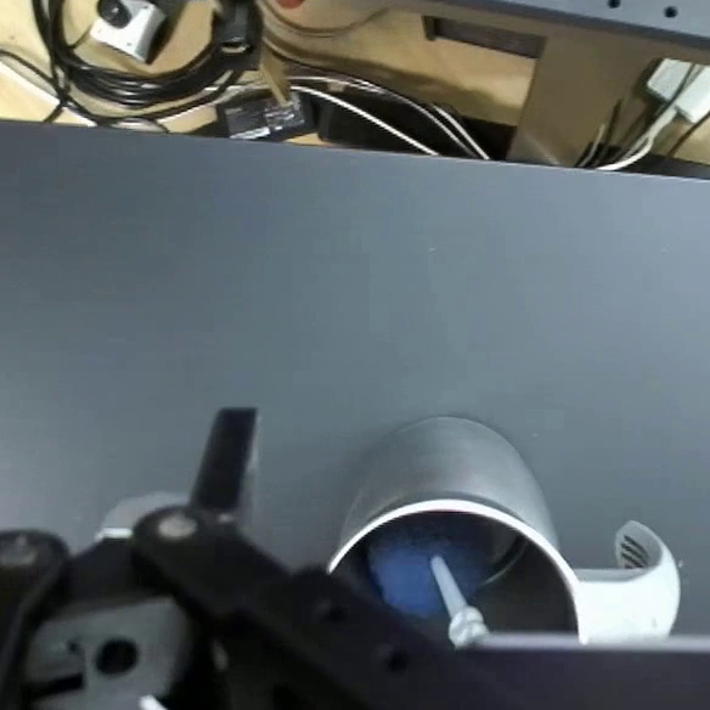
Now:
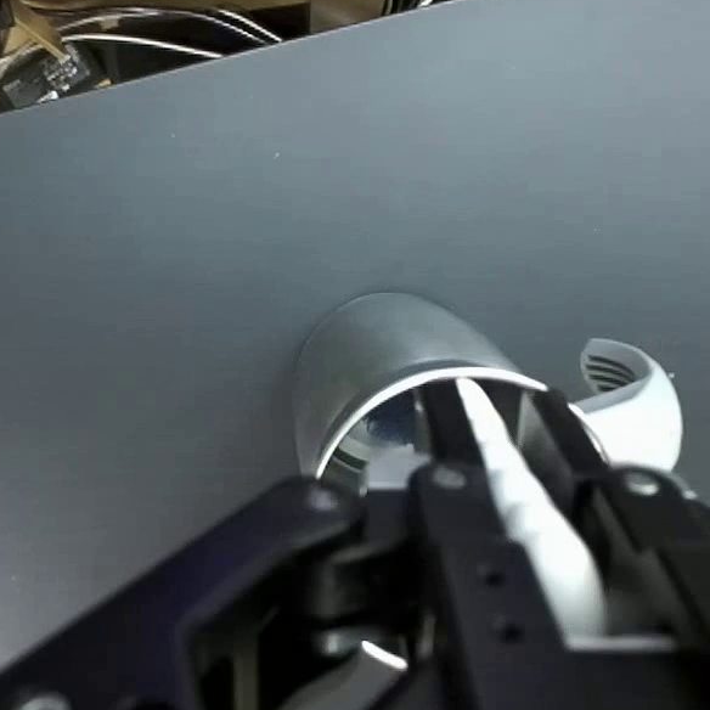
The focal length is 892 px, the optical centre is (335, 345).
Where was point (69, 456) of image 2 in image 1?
[164, 440]
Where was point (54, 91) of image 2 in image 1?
[267, 128]
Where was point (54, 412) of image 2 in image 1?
[166, 398]
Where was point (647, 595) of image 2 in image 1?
on the gripper
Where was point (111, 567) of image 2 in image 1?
hidden
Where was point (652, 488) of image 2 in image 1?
on the gripper
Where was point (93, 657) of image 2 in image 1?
on the gripper
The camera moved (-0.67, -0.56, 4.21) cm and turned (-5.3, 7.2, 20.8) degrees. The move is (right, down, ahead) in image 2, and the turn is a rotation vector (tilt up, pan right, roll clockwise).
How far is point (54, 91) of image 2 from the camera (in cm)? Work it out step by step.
Match in image 1: (267, 128)
Lens distortion: small
With the camera's turn undone = (267, 128) rotated by (5.3, -7.2, -20.8) degrees = (59, 95)
Disparity in x = 59 - 54 = 5 px, too small to triangulate
Depth by eye ≈ 116.8 cm
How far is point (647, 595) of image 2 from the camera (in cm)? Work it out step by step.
Match in image 1: it moves with the camera, so can't triangulate
Depth by eye ≈ 10.6 cm
